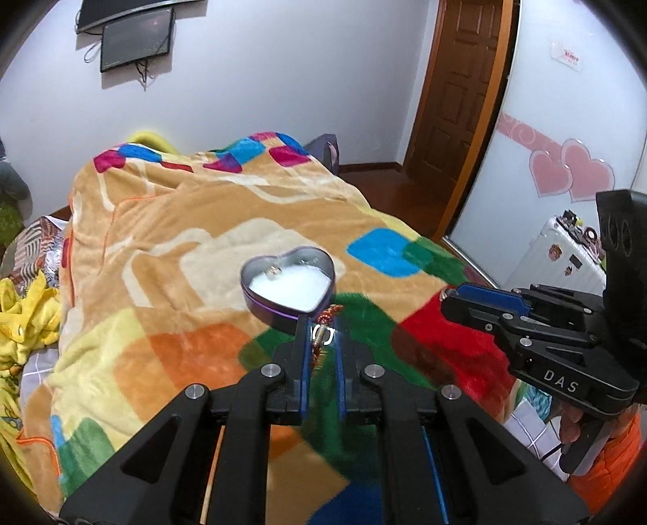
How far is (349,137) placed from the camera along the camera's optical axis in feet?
5.682

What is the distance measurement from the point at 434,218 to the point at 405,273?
5.006 feet

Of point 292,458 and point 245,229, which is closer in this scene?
point 292,458

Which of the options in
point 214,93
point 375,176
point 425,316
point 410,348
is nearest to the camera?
point 410,348

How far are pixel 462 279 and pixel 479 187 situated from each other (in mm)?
960

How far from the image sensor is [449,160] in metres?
1.642

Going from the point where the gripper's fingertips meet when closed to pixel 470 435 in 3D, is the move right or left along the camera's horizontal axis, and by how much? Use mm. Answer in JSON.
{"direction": "right", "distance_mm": 40}

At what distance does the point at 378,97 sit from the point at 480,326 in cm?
198.2

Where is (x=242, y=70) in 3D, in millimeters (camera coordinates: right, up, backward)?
(-456, 1059, -1031)

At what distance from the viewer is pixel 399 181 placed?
2013 mm

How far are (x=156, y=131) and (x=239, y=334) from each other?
1389mm

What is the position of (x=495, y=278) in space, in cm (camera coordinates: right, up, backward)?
(86.9, -9.0, -104.8)

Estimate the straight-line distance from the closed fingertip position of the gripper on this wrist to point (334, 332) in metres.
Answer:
0.026

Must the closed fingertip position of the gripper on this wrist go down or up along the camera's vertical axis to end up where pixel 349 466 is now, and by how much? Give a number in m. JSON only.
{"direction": "down", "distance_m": 0.115}

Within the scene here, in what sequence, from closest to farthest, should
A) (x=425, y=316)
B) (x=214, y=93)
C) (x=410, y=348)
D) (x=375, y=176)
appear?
(x=410, y=348) → (x=425, y=316) → (x=214, y=93) → (x=375, y=176)

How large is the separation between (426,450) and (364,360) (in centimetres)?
4.6

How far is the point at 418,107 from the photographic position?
1708 mm

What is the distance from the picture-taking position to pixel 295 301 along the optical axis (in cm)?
22.8

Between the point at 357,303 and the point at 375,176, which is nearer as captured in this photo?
the point at 357,303

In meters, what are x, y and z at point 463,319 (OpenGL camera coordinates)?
(0.089, -0.038, -0.139)

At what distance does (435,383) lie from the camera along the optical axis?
0.643 feet

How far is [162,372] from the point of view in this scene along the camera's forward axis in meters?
0.149

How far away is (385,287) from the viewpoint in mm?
282

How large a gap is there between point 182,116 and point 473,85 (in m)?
1.910

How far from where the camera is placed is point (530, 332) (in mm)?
92

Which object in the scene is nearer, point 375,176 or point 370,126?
point 370,126

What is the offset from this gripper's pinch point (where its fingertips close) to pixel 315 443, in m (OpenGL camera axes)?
(-0.006, -0.101, -0.016)
